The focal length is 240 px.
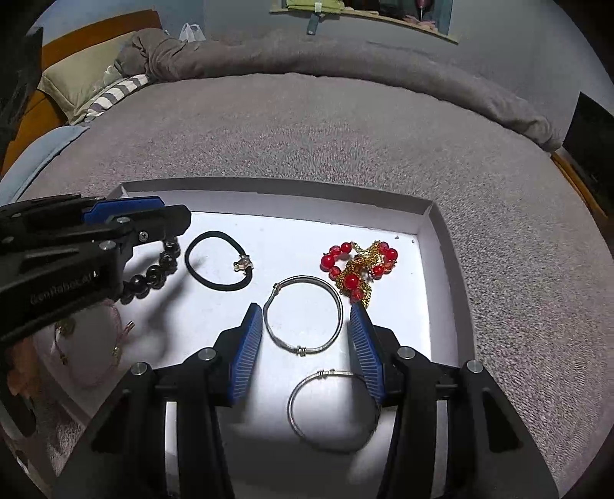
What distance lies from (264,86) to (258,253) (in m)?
0.491

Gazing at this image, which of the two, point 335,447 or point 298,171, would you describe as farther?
point 298,171

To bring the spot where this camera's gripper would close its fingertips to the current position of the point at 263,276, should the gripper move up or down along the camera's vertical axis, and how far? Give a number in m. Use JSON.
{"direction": "up", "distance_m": 0.021}

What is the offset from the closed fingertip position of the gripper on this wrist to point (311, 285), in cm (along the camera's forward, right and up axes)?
(1.9, 0.3, 1.5)

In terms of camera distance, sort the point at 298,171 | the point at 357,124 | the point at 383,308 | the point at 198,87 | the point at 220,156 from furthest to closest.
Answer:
the point at 198,87 > the point at 357,124 > the point at 220,156 > the point at 298,171 > the point at 383,308

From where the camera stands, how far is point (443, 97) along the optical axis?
1.531ft

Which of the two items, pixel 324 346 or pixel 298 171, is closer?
pixel 324 346

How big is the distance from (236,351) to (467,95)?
77.1 cm

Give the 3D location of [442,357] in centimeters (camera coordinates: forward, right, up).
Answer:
(10.3, 7.6, -5.8)

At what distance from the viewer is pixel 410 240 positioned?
168mm

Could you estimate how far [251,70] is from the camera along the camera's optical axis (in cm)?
54.3

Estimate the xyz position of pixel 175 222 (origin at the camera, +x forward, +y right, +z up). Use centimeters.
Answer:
(11.9, -7.3, 1.7)

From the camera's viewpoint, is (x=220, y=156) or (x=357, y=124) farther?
(x=357, y=124)

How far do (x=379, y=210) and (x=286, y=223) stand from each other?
7.1cm

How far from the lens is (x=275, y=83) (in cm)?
46.4

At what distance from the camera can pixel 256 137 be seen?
0.280 m

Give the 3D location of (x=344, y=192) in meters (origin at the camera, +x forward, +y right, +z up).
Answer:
(0.160, 0.028, 0.041)

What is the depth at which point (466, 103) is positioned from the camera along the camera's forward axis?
0.449 m

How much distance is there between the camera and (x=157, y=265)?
0.479 feet

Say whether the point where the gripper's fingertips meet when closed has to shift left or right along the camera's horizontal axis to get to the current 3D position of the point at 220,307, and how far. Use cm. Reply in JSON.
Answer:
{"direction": "left", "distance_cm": 5.3}

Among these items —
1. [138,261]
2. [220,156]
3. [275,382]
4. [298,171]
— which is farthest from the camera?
[220,156]

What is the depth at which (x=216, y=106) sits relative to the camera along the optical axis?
1.236 ft

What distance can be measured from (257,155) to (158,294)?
0.610ft

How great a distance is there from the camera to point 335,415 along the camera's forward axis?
0.323 feet

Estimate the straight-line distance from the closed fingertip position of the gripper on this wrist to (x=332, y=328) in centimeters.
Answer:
1.7

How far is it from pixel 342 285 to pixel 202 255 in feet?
0.334

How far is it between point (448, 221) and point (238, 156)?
0.234 m
